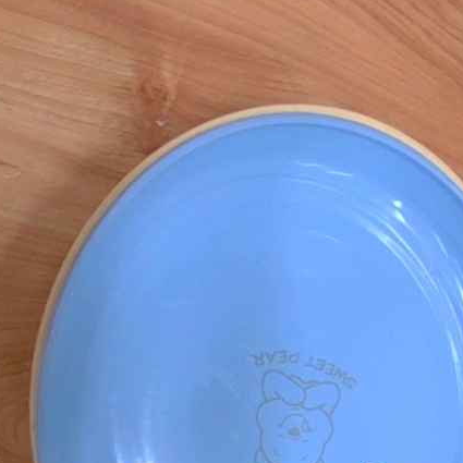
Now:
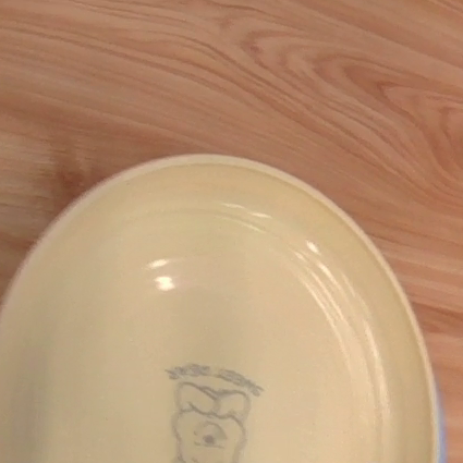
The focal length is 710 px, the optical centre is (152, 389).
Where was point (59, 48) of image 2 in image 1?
out of view
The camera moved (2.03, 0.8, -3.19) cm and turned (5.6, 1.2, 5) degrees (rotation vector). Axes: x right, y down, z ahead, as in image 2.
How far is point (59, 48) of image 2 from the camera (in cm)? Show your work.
Same point in image 1: out of view, so can't triangulate
Depth by eye ≈ 28.7 cm
